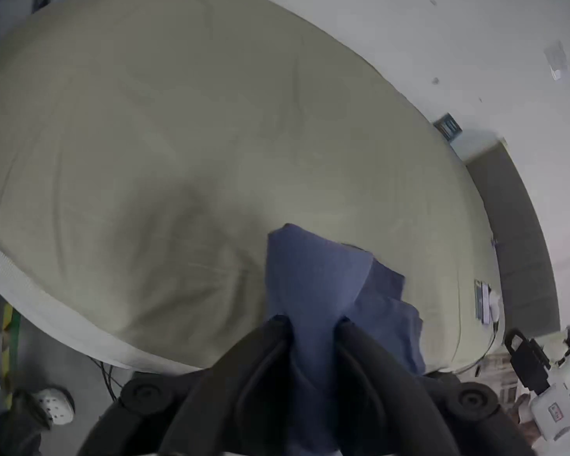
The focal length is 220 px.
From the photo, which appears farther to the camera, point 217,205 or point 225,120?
point 225,120

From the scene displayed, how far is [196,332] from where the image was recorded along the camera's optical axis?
0.663ft

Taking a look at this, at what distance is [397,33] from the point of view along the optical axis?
64.1cm

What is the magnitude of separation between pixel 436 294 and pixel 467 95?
3.708ft

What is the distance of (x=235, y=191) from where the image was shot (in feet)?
0.90

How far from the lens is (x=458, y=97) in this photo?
0.79 meters

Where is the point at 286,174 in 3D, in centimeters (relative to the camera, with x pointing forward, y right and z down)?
(31.8, 0.2, -7.8)

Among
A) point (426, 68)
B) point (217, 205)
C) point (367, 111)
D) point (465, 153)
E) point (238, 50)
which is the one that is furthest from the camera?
point (465, 153)

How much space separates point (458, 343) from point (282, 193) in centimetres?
59.3

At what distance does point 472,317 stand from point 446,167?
0.62 metres

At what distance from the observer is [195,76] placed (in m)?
0.29

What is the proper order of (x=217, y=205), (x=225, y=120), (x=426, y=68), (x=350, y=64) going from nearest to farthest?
(x=217, y=205), (x=225, y=120), (x=350, y=64), (x=426, y=68)

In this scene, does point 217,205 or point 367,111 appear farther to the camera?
point 367,111

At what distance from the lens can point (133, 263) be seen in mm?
194

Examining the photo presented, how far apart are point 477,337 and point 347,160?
27.62 inches

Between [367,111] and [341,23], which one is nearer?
[367,111]

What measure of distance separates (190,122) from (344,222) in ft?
0.90

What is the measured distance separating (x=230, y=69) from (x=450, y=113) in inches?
48.48

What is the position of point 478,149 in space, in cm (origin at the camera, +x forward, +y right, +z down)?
(97.3, 121.7, -49.4)

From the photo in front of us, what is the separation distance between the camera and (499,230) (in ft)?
2.40

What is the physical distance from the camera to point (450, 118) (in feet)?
3.01

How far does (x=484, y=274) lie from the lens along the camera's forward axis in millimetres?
608

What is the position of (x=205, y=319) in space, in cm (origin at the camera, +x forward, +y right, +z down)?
(21.1, -8.4, 9.4)
